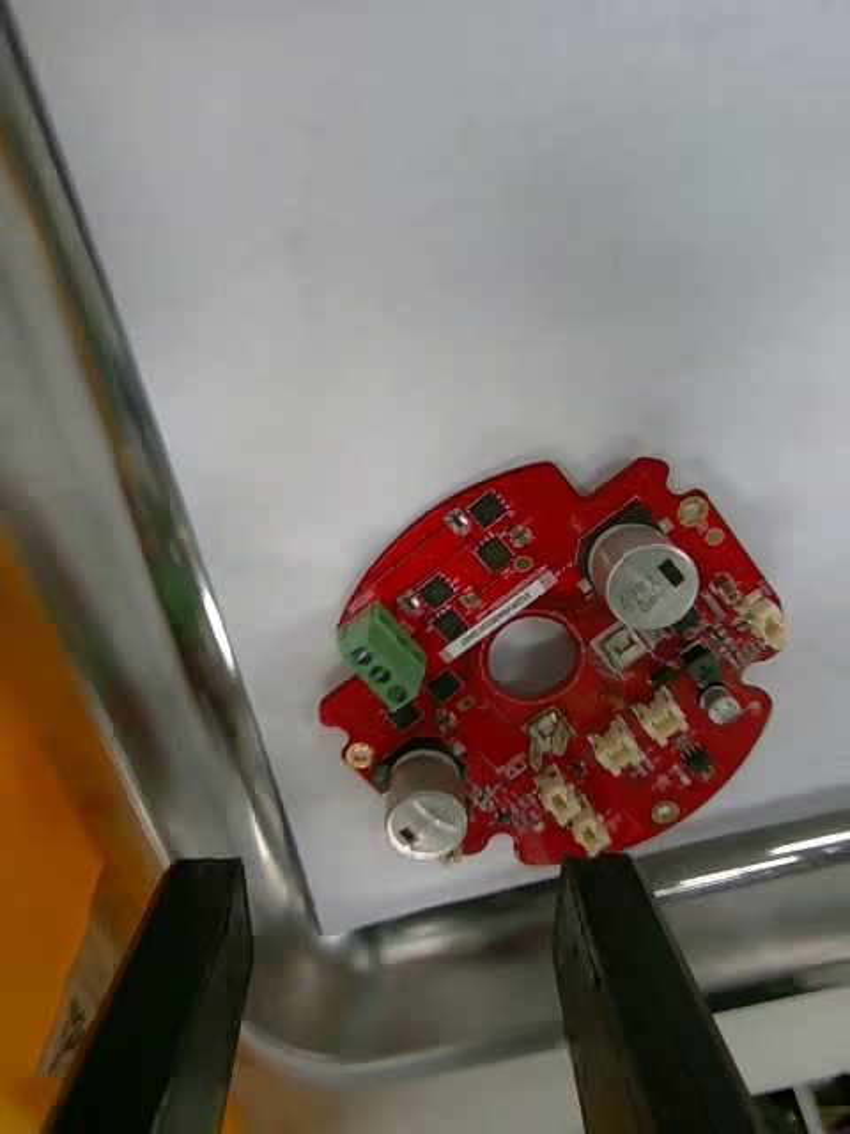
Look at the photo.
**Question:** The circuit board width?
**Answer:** 9.0 centimetres

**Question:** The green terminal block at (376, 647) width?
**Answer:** 1.9 centimetres

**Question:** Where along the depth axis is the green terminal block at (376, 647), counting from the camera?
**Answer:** 12.7 centimetres

